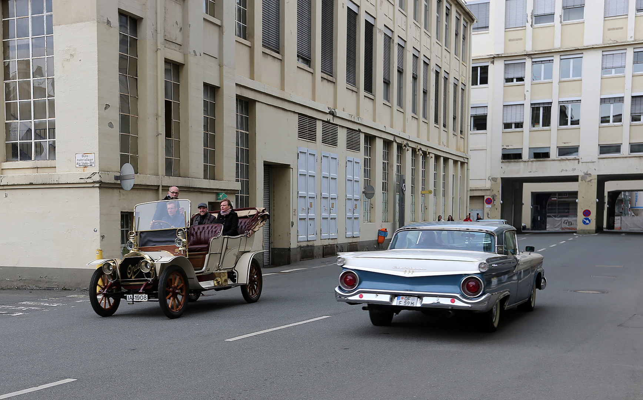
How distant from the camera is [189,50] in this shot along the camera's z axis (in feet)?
56.0

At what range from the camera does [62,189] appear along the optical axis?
14.2 m

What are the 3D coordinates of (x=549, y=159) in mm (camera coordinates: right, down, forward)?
(18187, -3230, 52094)

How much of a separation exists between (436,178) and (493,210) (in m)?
14.7

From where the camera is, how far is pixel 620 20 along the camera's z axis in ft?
163

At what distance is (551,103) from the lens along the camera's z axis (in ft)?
171

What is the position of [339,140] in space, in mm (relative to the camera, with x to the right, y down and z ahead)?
(713, -2410, 26516)

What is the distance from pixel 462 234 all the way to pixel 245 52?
1321 centimetres

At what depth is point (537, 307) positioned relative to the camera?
11.0 meters

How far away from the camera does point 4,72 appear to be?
1536 centimetres

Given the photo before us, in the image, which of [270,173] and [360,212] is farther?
[360,212]

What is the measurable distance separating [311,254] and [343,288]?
15.8 metres

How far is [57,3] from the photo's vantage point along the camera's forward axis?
1448cm

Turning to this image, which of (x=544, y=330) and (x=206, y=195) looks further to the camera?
(x=206, y=195)

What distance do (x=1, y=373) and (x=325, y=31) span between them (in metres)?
21.3

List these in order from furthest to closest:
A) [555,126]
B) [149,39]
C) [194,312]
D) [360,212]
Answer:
[555,126] → [360,212] → [149,39] → [194,312]

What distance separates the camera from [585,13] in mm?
50719

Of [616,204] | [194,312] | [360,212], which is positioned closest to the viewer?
[194,312]

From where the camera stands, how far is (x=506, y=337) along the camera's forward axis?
809 cm

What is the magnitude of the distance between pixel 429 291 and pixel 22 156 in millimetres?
11270

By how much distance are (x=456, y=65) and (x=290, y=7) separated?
925 inches

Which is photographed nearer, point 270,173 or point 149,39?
point 149,39

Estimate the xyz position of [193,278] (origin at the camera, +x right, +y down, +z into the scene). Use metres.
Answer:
(-1.99, 1.23, 10.21)
